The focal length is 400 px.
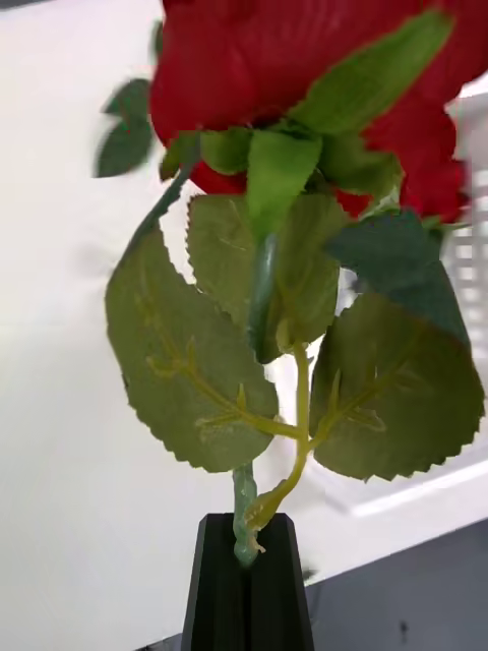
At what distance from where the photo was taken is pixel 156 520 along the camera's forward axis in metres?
0.484

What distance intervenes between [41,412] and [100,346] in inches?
3.92

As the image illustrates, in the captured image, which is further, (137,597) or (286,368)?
(137,597)

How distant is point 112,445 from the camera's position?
17.99 inches

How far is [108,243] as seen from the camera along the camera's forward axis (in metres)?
0.414

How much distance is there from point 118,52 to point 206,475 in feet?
1.513

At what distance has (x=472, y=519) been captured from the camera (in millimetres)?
554

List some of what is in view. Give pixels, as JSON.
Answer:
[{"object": "red rose", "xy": [306, 93]}]

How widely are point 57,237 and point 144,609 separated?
470 mm

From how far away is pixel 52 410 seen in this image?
1.441ft

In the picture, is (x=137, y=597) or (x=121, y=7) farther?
(x=137, y=597)

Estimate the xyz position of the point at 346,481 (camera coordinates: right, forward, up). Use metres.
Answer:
(0.138, 0.512, -0.199)

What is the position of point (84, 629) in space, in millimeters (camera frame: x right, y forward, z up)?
(-194, 499, -382)

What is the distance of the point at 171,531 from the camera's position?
0.490m

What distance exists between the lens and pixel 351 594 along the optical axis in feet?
4.984

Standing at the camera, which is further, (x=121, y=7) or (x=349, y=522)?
(x=349, y=522)

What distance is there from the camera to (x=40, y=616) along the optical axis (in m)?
0.486

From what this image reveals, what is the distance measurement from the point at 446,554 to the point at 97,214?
1.798 metres
